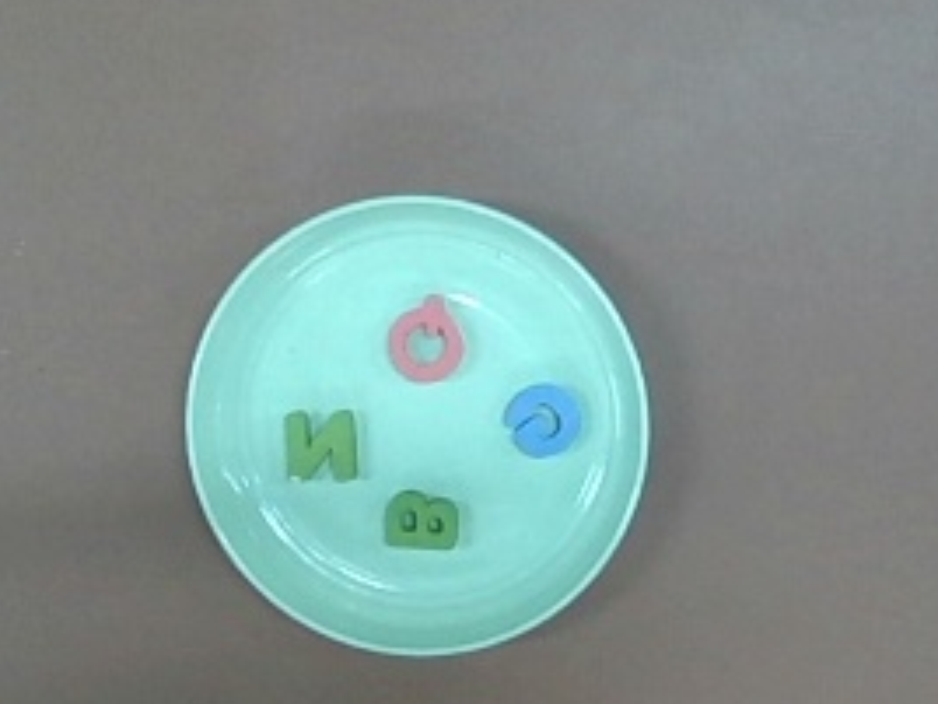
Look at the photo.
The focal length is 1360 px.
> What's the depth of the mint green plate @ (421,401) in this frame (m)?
0.598
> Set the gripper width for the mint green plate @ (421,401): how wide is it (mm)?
198
